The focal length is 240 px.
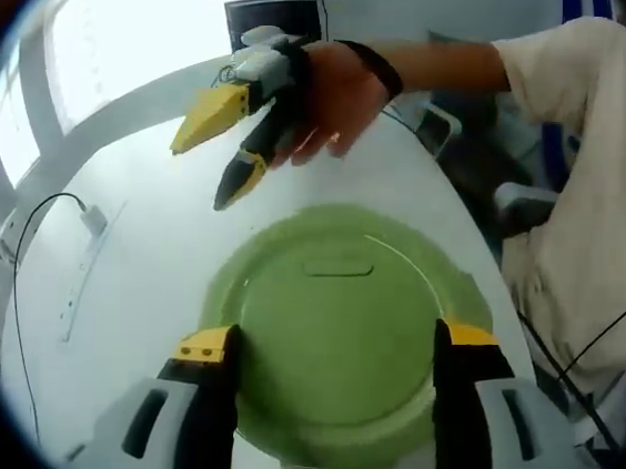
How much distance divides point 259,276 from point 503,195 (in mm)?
538

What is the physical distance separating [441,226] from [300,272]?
0.621ft

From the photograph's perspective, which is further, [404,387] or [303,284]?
[303,284]

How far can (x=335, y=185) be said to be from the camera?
308 millimetres

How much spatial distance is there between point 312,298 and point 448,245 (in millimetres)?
177

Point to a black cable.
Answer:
(16, 260)

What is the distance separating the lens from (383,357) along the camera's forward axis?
10.8 cm

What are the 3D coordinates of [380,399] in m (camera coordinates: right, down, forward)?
(0.032, 0.084, 0.093)

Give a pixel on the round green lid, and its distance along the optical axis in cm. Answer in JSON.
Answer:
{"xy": [331, 337], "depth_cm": 11.9}

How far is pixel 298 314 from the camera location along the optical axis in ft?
0.424

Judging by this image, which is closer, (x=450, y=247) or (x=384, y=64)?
(x=384, y=64)

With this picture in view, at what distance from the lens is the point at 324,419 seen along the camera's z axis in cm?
8.9

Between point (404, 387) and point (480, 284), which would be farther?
point (480, 284)

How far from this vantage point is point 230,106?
11.3cm

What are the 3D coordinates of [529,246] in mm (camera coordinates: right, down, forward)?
(399, 22, 296)

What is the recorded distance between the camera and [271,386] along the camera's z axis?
0.338 feet

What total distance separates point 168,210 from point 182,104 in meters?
1.082

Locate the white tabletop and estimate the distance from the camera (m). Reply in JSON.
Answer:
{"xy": [135, 303], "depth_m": 0.206}

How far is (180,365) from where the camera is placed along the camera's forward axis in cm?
7.5

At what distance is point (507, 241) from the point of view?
1.208 feet
